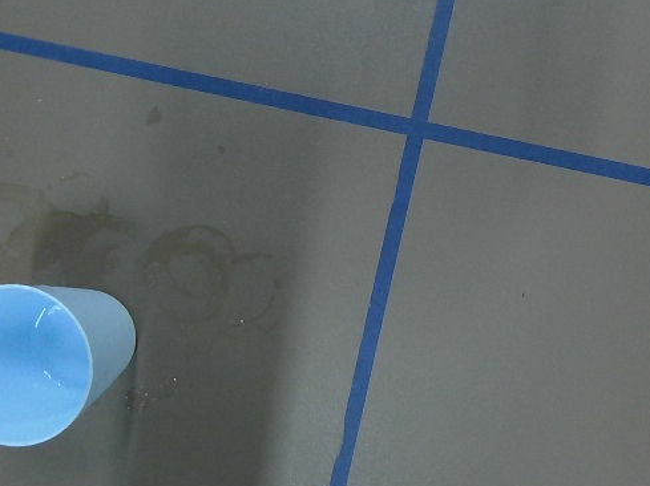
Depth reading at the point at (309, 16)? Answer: roughly 36.3 cm
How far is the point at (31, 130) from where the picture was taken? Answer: roughly 37.6 cm
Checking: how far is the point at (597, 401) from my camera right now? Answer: roughly 35.7 cm
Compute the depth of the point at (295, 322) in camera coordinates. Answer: roughly 36.8 cm
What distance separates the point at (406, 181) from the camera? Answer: roughly 36.1 cm
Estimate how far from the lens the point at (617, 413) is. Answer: roughly 35.6 cm
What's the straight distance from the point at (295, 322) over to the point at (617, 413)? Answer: roughly 19.9 cm
